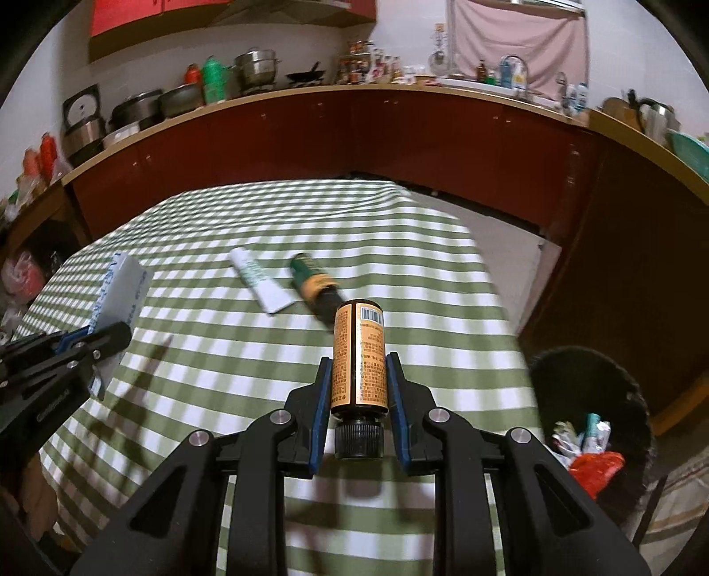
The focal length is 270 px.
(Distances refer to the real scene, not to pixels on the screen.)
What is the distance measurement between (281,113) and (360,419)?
1.64m

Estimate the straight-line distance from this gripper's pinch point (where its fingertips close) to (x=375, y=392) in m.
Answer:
0.03

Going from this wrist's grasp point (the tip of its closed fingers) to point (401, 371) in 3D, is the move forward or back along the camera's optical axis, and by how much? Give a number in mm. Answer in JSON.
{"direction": "back", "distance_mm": 27}

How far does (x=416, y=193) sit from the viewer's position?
5.796 feet

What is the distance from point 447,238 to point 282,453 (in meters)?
0.26

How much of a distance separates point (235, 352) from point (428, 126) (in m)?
1.73

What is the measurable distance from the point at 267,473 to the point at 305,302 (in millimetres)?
166

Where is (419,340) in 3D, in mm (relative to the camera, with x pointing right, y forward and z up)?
(40, 174, -28)

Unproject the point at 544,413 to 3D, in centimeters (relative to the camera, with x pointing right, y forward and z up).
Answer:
(22.6, 25.1, -13.8)

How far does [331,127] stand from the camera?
156.5 cm

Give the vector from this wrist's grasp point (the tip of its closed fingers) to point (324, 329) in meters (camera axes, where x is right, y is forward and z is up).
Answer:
(-0.025, 0.063, 0.014)

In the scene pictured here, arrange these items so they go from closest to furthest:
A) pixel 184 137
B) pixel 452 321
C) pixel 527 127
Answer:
1. pixel 452 321
2. pixel 184 137
3. pixel 527 127

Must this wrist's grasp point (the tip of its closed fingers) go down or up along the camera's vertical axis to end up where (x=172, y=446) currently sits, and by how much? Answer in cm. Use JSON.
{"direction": "down", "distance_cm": 5.8}

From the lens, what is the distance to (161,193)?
3.119 feet

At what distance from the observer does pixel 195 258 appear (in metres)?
0.28

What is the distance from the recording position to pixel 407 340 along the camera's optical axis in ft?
0.57

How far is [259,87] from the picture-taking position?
126.7 cm

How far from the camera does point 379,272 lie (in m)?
0.23

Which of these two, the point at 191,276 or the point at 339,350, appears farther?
the point at 191,276

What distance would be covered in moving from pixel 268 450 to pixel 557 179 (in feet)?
5.57

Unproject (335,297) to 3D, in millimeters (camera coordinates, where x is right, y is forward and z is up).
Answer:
(-16, 188, 1)

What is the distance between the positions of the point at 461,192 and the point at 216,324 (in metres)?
1.72

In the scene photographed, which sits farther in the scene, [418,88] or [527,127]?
[418,88]

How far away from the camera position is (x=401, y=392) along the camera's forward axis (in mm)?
91

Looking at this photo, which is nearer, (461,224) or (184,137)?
(461,224)

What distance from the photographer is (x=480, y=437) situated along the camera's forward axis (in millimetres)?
65

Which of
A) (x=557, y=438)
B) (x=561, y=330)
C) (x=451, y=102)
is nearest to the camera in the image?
(x=557, y=438)
